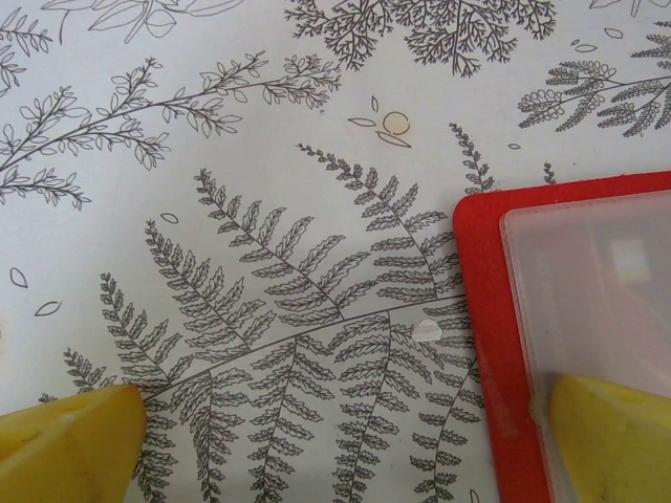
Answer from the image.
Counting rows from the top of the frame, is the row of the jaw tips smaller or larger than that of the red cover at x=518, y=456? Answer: Smaller
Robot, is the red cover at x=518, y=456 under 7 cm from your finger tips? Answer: Yes
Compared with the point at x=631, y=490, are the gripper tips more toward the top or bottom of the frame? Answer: Top
